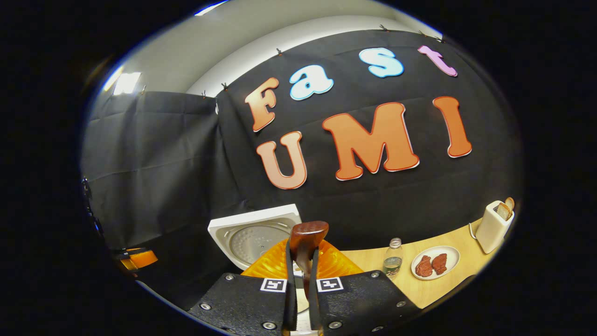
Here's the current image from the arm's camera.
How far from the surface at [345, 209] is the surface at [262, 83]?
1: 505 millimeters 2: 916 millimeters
2
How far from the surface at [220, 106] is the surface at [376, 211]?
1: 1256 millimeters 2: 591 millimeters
1
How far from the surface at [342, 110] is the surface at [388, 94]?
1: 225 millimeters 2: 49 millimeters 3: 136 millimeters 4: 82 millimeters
1
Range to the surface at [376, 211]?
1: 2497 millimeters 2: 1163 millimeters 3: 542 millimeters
3
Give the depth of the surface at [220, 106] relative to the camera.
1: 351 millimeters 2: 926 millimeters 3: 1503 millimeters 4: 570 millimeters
2
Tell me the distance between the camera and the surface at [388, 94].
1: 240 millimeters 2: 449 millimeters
2
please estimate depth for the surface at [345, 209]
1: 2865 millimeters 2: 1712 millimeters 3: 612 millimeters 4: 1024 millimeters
3
